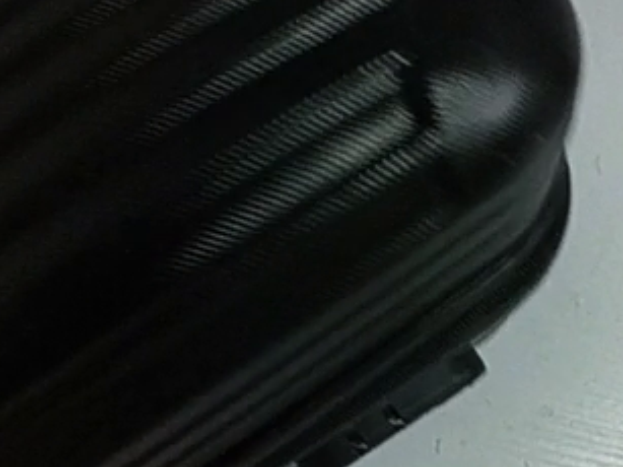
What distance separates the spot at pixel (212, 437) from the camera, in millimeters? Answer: That's 163 mm.
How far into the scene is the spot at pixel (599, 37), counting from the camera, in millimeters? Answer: Around 374 mm.
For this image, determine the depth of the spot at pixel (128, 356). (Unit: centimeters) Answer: About 14.3 cm.
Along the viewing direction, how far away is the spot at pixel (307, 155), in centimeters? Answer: 14.9 cm, roughly.
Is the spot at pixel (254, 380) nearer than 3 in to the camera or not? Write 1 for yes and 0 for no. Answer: 0
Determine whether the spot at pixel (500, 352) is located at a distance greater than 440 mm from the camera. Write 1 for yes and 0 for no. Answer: 0
